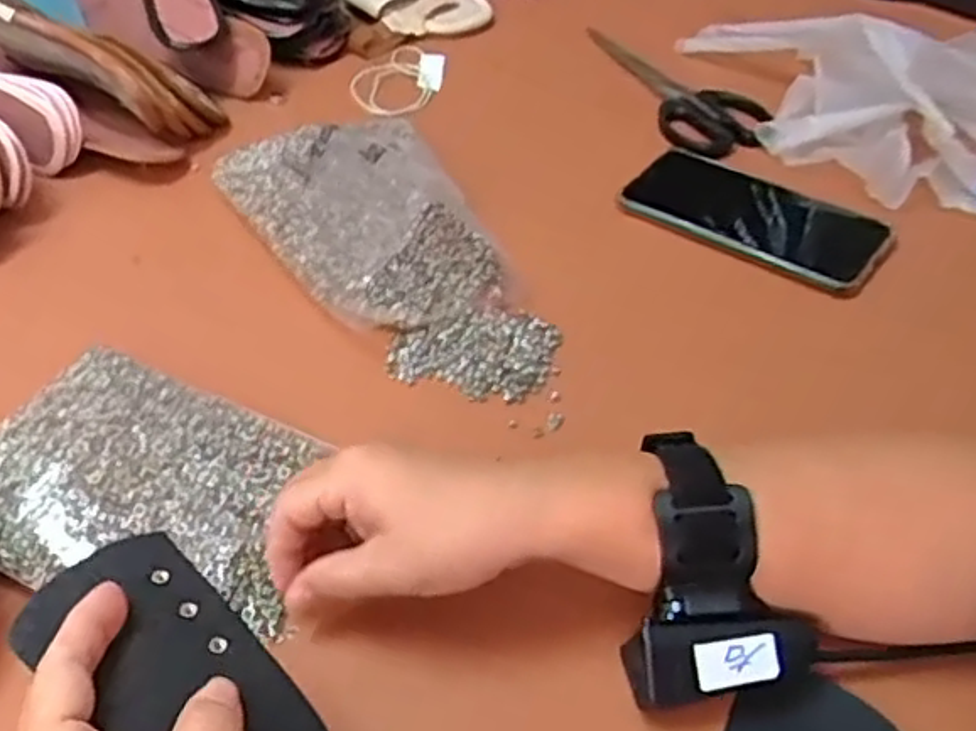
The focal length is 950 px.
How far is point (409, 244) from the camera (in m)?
0.534
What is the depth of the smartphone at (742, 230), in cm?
59.0
